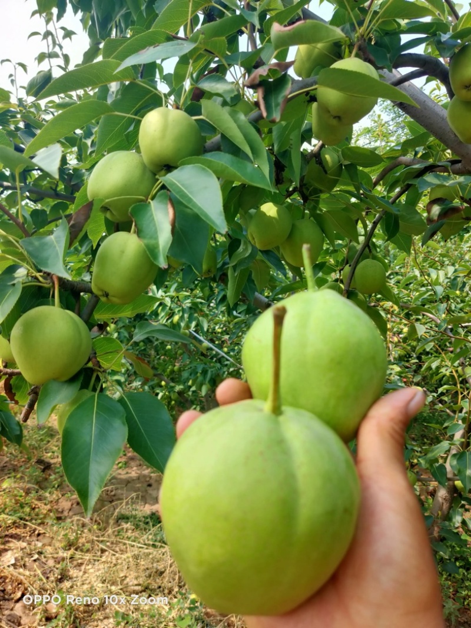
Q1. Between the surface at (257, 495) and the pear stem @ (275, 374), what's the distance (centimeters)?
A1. About 4.0 centimeters apart.

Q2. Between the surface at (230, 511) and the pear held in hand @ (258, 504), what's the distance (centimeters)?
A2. About 0.9 centimeters apart.

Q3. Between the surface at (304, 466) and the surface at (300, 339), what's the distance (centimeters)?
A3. About 5.1 centimeters apart.

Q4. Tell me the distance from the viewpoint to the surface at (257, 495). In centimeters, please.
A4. About 18.5 centimeters.

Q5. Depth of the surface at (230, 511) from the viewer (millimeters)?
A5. The depth is 184 millimeters.

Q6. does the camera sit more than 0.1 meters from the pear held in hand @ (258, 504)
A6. Yep.

